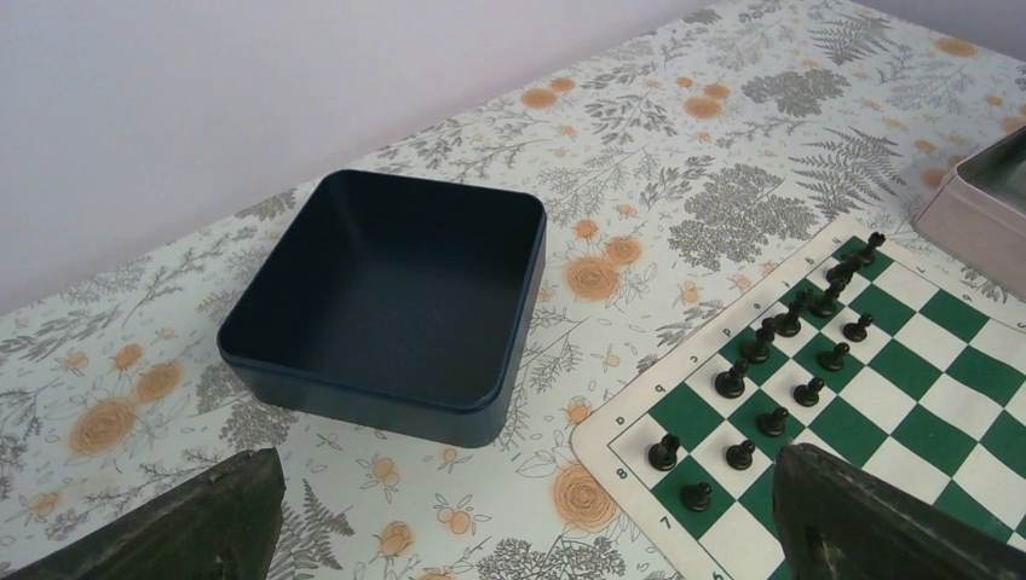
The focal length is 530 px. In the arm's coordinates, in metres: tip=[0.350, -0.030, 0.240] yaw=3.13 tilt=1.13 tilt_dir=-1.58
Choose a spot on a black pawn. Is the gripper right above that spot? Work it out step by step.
Black pawn: pixel (853, 329)
Where the gripper would land: below the picture
Gap right in the picture ≈ 0.240 m
Gap up in the picture ≈ 0.187 m
Picture right, in the arm's axes = (cos(yaw), sin(yaw)) = (cos(3.13), sin(3.13)) = (-1.000, 0.012)
Picture up, in the arm's axes = (-sin(yaw), cos(yaw)) = (-0.012, -1.000)
Move = gap right × picture right + gap up × picture up = 0.240 × (-1.000, 0.012) + 0.187 × (-0.012, -1.000) = (-0.242, -0.184) m
Goal = tip + move = (0.350, -0.030) + (-0.242, -0.184) = (0.108, -0.214) m
Distance to move = √((-0.242)² + (-0.184)²) = 0.304 m
Lined up (within 0.02 m)? 0.304 ≥ 0.02, so no
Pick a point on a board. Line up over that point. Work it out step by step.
Board: pixel (917, 416)
Where the gripper would land: below the picture
Gap right in the picture ≈ 0.259 m
Gap up in the picture ≈ 0.120 m
Picture right, in the arm's axes = (cos(yaw), sin(yaw)) = (cos(3.13), sin(3.13)) = (-1.000, 0.012)
Picture up, in the arm's axes = (-sin(yaw), cos(yaw)) = (-0.012, -1.000)
Move = gap right × picture right + gap up × picture up = 0.259 × (-1.000, 0.012) + 0.120 × (-0.012, -1.000) = (-0.260, -0.117) m
Goal = tip + move = (0.350, -0.030) + (-0.260, -0.117) = (0.090, -0.147) m
Distance to move = √((-0.260)² + (-0.117)²) = 0.285 m
Lined up before the move (within 0.02 m)? 0.285 ≥ 0.02, so no
